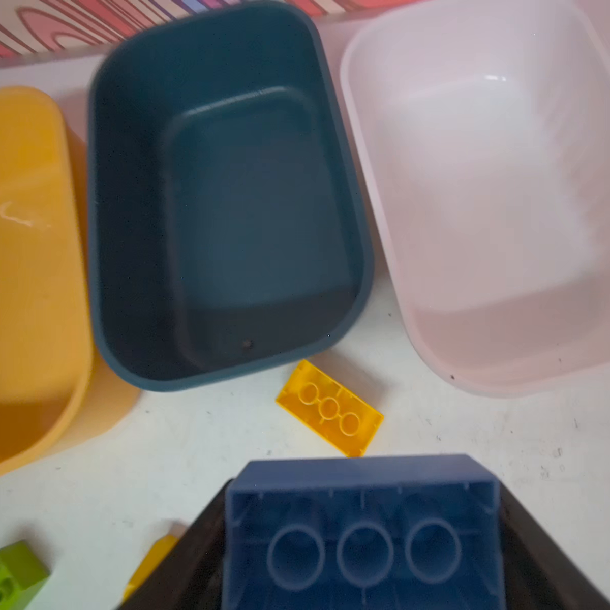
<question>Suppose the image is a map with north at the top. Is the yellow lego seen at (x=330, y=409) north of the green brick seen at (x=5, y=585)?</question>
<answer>Yes.</answer>
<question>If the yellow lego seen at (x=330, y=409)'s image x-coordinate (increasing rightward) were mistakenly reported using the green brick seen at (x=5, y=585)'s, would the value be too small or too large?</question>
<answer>Too small.</answer>
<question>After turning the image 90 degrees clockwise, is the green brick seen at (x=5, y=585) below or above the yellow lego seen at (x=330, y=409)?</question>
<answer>Above.</answer>
